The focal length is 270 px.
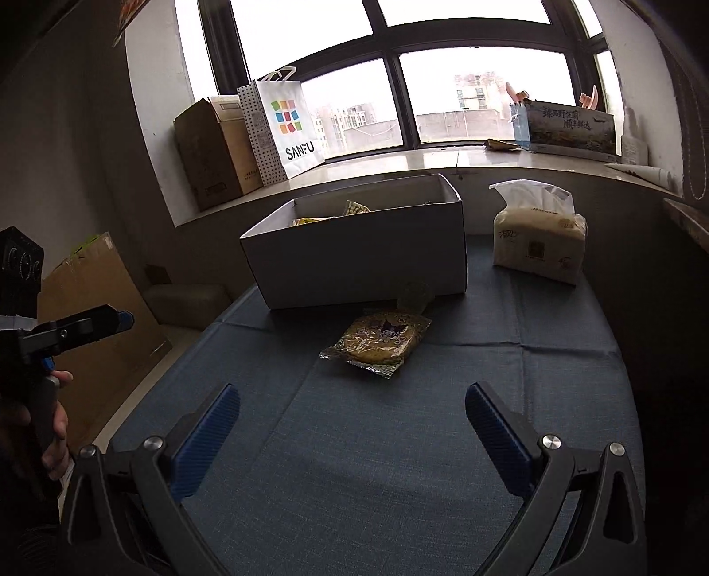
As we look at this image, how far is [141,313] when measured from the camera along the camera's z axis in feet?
2.45

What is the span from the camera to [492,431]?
80 mm

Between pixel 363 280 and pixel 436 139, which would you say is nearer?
pixel 363 280

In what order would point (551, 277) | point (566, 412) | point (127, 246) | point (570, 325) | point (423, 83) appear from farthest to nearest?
point (127, 246), point (423, 83), point (551, 277), point (570, 325), point (566, 412)

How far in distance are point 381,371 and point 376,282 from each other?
13.8 centimetres

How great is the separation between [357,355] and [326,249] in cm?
14.1

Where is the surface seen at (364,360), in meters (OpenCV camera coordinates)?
(0.015, 0.051, 0.259)

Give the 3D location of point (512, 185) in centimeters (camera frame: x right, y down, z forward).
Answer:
(22.7, -16.9, 30.5)

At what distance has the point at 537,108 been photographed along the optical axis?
446 mm

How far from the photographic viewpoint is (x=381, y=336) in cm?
27.5

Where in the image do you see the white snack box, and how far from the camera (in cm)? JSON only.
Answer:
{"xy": [364, 252], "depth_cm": 32.3}

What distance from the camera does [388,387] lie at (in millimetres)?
245

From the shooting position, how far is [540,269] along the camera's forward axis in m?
0.31

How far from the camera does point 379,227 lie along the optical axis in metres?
0.30

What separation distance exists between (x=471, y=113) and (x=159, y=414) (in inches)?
46.95

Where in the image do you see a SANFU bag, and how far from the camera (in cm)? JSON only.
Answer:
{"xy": [290, 126], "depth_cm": 83.9}

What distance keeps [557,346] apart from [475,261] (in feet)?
0.66

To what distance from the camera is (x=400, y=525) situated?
0.14 metres

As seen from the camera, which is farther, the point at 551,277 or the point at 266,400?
the point at 551,277
